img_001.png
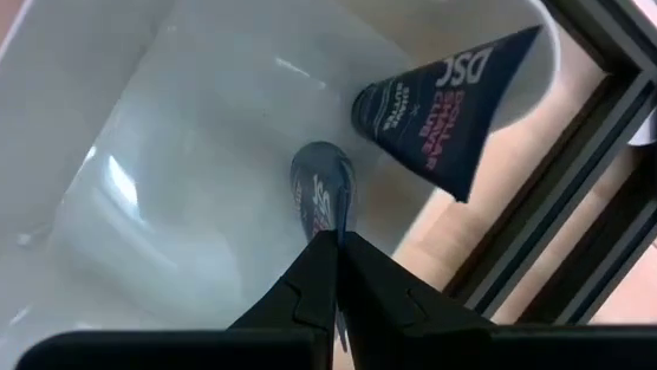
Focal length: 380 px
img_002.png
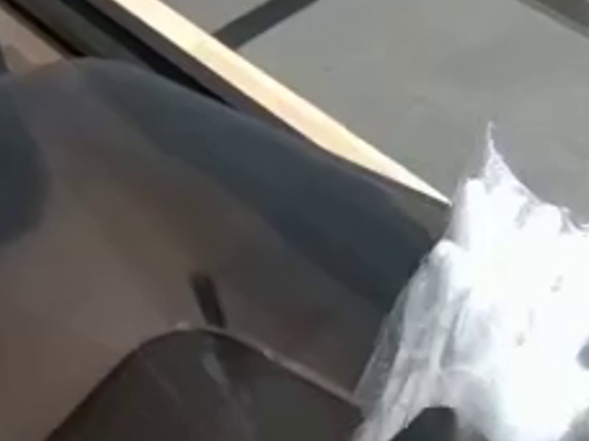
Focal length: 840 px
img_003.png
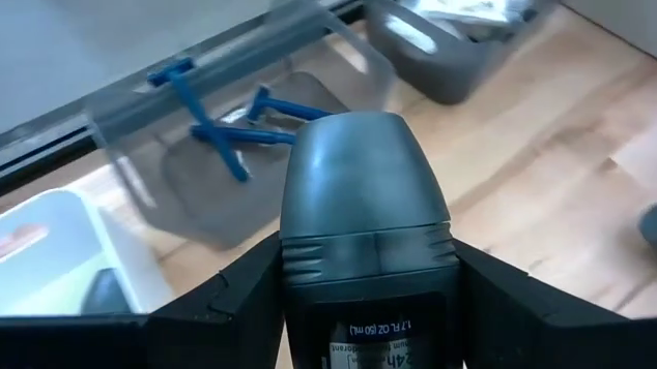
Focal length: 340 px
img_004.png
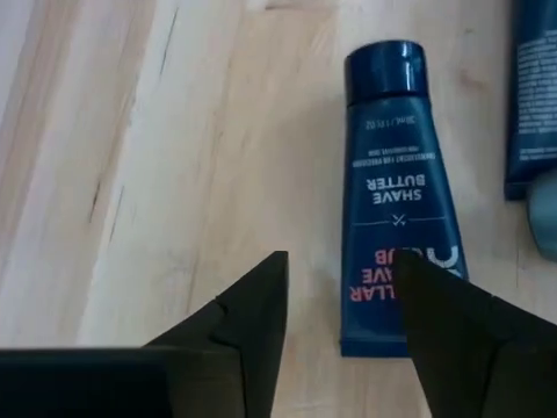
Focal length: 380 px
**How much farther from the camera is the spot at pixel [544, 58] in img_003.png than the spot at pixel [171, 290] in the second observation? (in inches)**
4.4 inches

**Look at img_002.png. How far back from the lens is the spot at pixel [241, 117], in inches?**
~6.5 inches

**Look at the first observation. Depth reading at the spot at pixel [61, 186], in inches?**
~6.5 inches

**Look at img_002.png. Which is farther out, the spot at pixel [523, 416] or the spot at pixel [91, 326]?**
the spot at pixel [91, 326]

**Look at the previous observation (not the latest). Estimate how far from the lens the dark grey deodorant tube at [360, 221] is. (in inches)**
~3.0 inches

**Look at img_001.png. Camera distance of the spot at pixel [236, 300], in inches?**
~7.9 inches

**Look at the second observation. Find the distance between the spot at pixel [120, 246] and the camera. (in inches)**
~8.6 inches

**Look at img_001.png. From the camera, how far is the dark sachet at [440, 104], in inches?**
~4.8 inches

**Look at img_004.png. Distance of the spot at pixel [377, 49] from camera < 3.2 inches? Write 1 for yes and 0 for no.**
0

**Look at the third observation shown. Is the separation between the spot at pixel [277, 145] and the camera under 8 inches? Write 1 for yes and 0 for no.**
0

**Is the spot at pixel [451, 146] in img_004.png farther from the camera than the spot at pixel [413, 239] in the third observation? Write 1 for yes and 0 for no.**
1

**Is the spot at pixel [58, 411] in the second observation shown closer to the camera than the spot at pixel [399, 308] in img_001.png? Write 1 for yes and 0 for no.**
0

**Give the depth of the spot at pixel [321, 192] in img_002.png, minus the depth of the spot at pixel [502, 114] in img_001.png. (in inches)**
1.0 inches

